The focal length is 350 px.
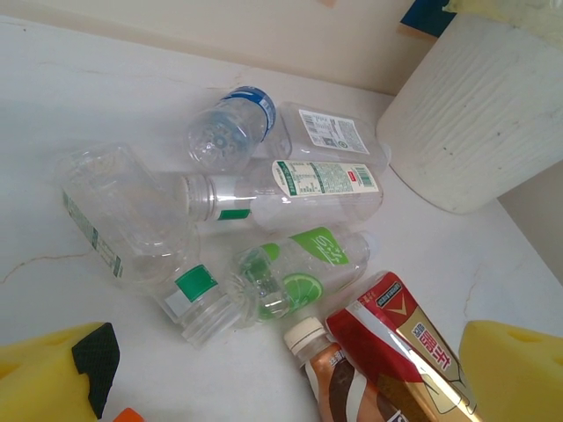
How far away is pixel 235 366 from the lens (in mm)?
259

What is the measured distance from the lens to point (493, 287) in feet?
1.52

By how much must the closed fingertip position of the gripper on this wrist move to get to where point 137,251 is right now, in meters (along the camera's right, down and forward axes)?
(-0.095, -0.009, 0.131)

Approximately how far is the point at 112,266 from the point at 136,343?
56 millimetres

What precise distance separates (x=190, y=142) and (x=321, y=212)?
140 millimetres

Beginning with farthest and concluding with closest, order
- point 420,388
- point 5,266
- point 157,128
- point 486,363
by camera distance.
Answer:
point 157,128 > point 420,388 > point 5,266 > point 486,363

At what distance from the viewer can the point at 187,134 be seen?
1.077 feet

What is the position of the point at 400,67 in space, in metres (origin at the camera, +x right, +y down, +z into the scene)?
(0.218, -0.263, 0.630)

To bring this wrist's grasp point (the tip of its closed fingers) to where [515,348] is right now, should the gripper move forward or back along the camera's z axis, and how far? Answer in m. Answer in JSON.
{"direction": "back", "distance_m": 0.021}

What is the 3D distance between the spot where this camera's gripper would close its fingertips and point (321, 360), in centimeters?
18.4

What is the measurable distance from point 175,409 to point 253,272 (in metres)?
0.10

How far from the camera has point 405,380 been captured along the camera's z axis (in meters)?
0.26

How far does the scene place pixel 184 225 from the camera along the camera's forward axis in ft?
0.81

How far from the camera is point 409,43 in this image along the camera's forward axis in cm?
59.0

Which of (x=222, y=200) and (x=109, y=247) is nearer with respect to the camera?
(x=109, y=247)

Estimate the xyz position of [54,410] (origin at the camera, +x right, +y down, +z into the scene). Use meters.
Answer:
(-0.047, 0.041, 0.071)

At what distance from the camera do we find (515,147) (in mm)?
424

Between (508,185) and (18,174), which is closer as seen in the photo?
(18,174)

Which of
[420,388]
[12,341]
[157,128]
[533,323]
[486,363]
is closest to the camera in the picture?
[486,363]

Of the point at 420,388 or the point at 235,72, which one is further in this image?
the point at 235,72

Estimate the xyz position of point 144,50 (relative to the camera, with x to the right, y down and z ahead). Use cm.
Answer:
(-16.9, -19.8, 42.3)

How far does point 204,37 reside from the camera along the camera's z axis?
46.2 cm

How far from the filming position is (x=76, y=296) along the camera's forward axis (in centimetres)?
23.8

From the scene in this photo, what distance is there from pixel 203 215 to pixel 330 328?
0.14 meters

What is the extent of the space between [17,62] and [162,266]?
26.9 centimetres

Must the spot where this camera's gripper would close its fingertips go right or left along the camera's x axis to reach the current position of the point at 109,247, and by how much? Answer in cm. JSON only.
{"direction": "left", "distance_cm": 11.5}

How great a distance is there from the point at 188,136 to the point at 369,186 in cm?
18.5
